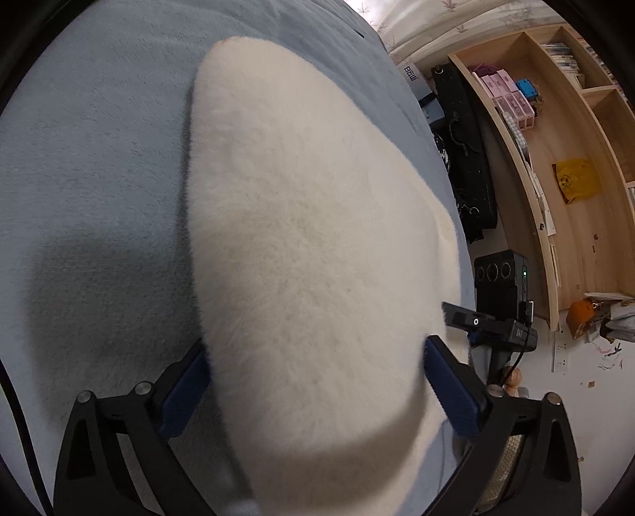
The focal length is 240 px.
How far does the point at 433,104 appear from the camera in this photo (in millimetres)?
777

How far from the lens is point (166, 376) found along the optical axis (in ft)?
0.222

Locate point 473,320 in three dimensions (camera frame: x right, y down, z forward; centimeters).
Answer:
(12.2, 3.9, 16.0)

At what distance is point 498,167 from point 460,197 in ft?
0.817

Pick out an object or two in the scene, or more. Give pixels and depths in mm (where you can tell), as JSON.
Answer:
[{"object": "box", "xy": [413, 74], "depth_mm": 794}, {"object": "yellow bag", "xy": [576, 181]}, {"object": "white fluffy garment", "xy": [310, 238]}, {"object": "bed", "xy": [99, 131]}]

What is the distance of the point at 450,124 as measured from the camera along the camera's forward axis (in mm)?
715

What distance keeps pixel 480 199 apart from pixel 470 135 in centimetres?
25.4

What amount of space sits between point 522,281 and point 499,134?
0.863 m

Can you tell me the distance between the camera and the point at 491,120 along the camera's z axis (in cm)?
64.8

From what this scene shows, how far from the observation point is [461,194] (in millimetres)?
763

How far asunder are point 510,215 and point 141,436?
1118 millimetres

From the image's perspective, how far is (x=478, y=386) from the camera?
2.66 inches

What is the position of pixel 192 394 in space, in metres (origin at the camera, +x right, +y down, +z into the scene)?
(-0.046, 0.046, 0.074)

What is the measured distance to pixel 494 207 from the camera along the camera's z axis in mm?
698

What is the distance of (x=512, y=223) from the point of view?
0.745m
